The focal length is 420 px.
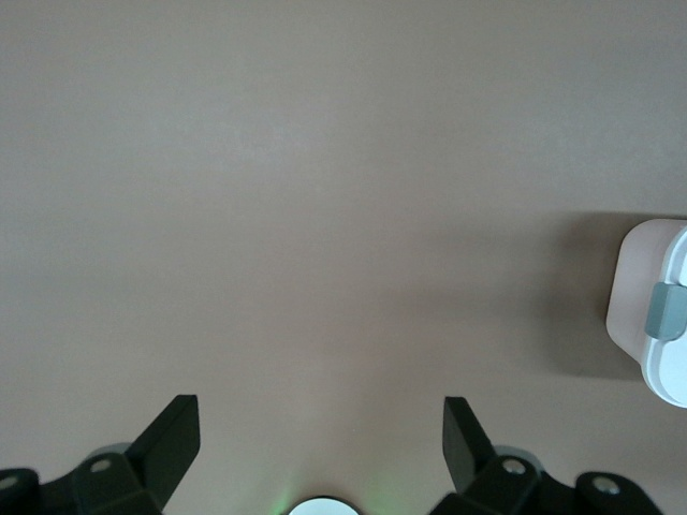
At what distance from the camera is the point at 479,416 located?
673mm

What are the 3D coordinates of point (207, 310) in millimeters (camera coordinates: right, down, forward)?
(-221, 77, 661)

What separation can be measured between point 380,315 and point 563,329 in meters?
0.281

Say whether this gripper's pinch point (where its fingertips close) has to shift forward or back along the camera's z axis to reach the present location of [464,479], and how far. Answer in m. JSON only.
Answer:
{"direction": "back", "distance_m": 0.042}

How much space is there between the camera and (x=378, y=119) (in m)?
0.590

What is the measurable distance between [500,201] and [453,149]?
0.102m

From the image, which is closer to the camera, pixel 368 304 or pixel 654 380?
pixel 654 380

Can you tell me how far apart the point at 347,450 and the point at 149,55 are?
68.3cm

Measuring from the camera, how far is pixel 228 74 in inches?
23.17

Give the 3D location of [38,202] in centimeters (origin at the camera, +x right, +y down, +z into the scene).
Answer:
(-48.0, -9.3, 64.1)

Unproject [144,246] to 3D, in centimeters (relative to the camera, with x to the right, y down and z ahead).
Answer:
(-31.6, -2.5, 64.6)

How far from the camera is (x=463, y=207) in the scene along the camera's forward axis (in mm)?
608

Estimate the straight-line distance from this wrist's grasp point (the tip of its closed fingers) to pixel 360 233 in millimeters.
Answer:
472

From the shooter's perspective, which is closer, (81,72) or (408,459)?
(81,72)

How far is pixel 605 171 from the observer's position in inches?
23.08

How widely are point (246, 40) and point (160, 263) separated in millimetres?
355

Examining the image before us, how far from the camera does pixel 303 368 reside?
672 mm

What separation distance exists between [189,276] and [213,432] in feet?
0.902

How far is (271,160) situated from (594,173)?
464 millimetres

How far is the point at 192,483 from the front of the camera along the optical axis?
728 mm

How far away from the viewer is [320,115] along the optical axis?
0.593 meters

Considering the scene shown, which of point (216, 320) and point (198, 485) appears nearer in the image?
point (216, 320)

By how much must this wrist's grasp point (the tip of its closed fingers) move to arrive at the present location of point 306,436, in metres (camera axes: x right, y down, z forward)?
(-0.058, 0.230, 0.533)

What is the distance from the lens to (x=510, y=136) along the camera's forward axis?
584 millimetres

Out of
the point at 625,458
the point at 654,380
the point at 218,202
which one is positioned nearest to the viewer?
the point at 654,380

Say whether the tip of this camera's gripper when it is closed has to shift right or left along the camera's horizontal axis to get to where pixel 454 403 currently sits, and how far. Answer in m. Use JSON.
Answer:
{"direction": "right", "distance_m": 0.048}

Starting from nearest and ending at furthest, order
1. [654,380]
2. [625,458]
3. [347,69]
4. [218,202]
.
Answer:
[654,380] < [347,69] < [218,202] < [625,458]
